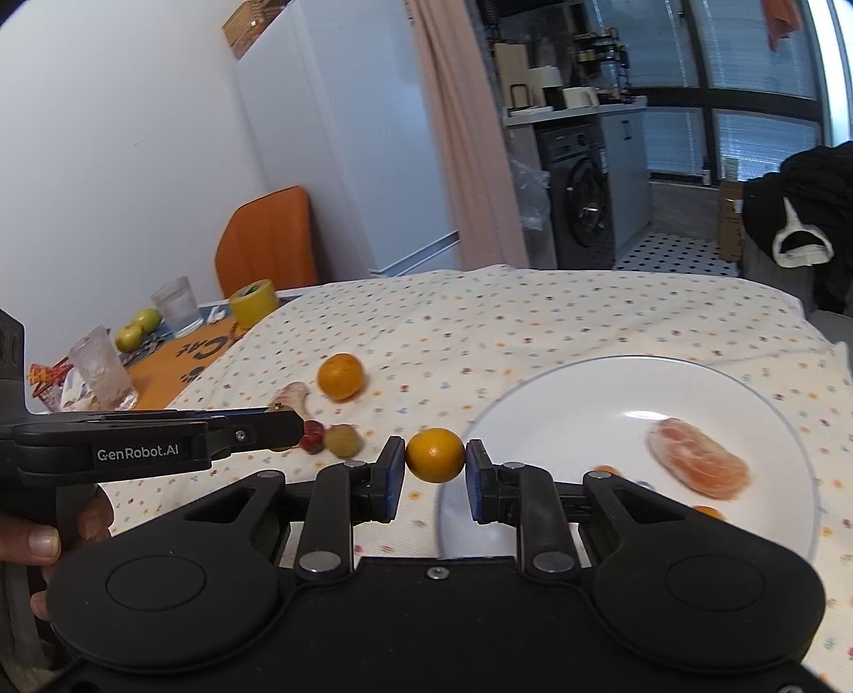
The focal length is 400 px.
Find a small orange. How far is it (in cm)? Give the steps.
Position in the image: (433, 455)
Edges: (435, 428), (435, 483)
Size in the image = 483 - 428 = 55 px
Physical size ≈ 2.0 cm
Distance from the camera = focal length * physical size / size in the image = 400 * 2.0 / 55 = 14.5 cm
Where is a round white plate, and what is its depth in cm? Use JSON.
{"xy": [613, 394], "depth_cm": 24.6}
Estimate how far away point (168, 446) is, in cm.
12.0
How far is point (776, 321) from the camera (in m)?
0.29
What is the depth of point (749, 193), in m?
0.75
